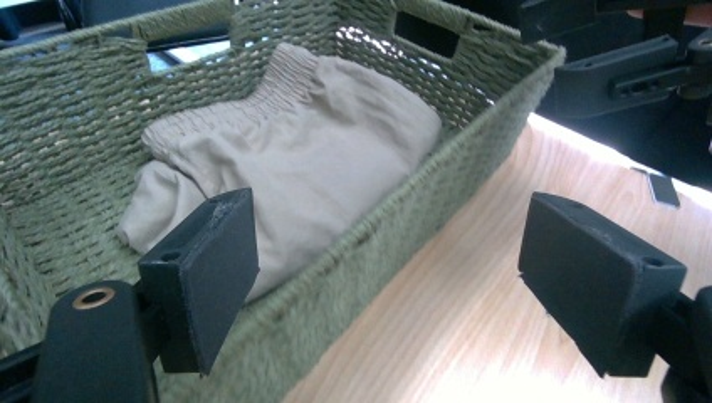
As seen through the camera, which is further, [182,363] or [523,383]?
[523,383]

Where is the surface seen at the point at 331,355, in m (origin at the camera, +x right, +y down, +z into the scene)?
(-0.016, 0.100, 0.238)

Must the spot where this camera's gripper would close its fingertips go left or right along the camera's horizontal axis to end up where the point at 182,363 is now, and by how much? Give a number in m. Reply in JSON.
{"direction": "left", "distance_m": 0.043}

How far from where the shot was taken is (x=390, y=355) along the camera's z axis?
24.1cm

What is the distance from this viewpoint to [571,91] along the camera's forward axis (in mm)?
148

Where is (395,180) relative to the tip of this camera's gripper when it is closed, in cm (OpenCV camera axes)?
(2.5, -2.6, 20.8)

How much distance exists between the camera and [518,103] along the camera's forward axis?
0.26m

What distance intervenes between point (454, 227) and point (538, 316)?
9.3 centimetres

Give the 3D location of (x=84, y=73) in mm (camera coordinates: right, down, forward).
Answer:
(-202, -96, 269)

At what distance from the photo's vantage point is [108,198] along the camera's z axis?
304mm

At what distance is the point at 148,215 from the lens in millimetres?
263

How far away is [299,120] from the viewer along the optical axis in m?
0.34

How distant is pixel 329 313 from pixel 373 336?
69mm

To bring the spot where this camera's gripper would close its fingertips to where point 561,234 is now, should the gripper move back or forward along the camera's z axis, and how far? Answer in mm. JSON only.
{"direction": "back", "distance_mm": 30}

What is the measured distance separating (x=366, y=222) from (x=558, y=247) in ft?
0.29

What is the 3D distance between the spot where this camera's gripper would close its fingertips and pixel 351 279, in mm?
81

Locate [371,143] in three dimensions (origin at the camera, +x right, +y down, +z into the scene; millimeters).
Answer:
(15, -56, 350)

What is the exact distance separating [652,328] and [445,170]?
15.1 cm

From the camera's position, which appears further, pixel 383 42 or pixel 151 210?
pixel 383 42

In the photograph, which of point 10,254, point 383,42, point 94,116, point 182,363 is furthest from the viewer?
point 383,42

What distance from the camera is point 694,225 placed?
0.34m

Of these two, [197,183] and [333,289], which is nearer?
[333,289]

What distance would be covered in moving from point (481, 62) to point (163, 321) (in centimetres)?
34.9

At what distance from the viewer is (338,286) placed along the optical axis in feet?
0.58

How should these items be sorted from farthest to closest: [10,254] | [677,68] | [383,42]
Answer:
1. [383,42]
2. [10,254]
3. [677,68]

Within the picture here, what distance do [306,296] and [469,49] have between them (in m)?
0.29

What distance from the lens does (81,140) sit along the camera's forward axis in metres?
0.30
